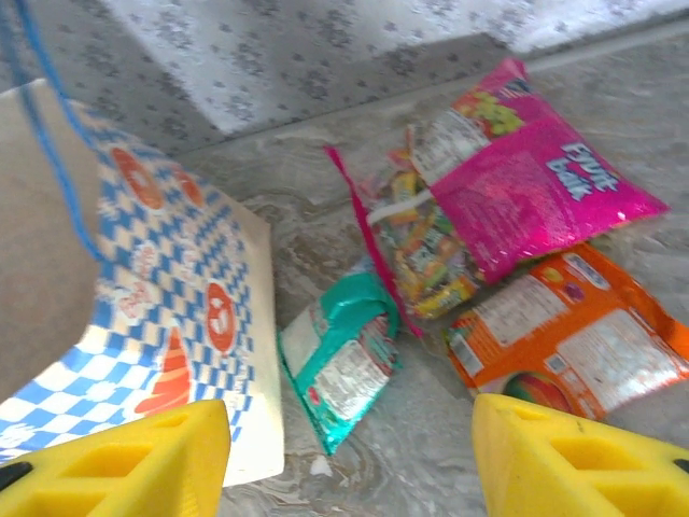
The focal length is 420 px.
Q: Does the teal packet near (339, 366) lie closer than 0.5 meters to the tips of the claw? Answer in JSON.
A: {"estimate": true}
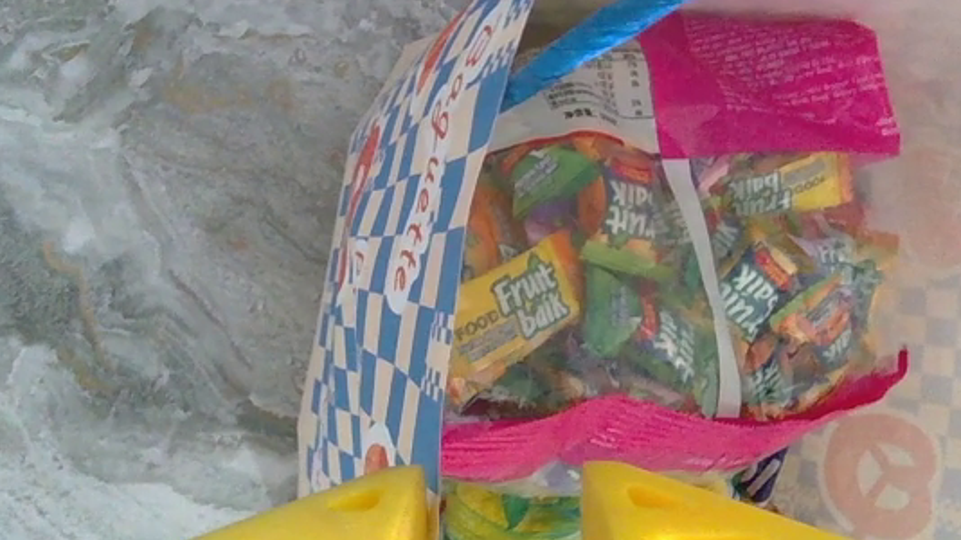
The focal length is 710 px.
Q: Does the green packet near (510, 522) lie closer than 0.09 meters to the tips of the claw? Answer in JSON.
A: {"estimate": false}
